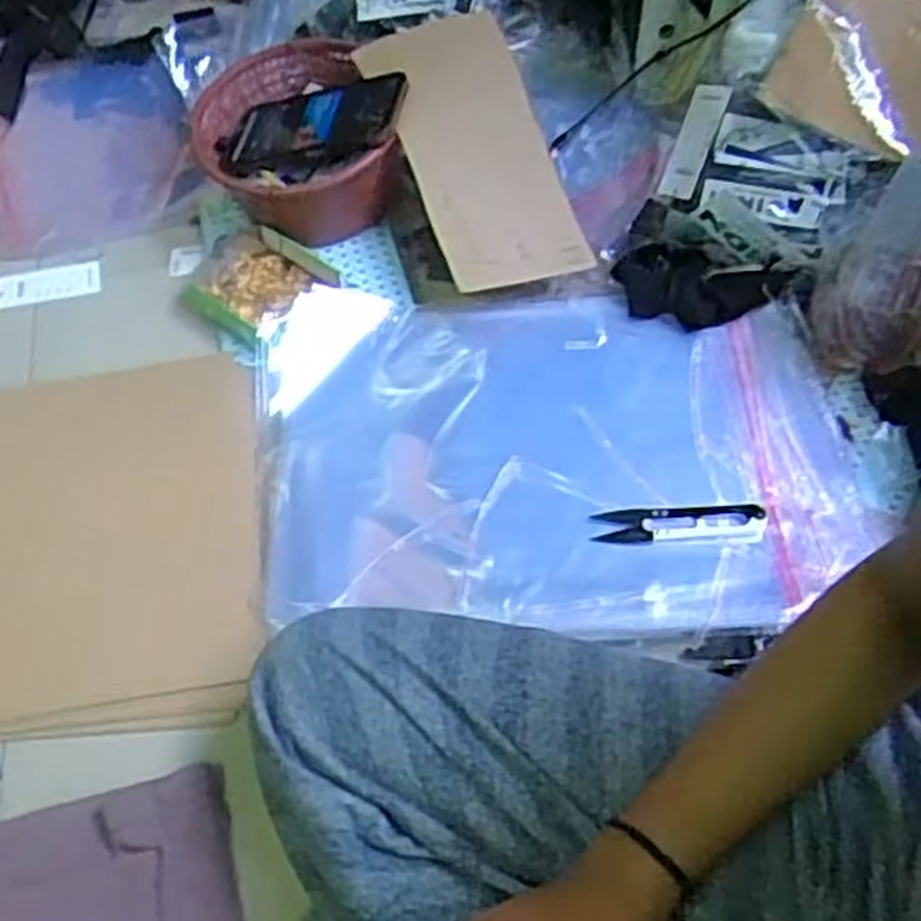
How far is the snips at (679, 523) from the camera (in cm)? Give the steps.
Edge pixels: (590, 520), (766, 516)
Actual size ≈ 12.2 cm
Size in the image = sqrt((766 - 590)^2 + (520 - 516)^2) = 176 px
Focal length ≈ 950 px
Distance = focal length * actual size / size in the image = 950 * 12.2 / 176 = 65.9 cm
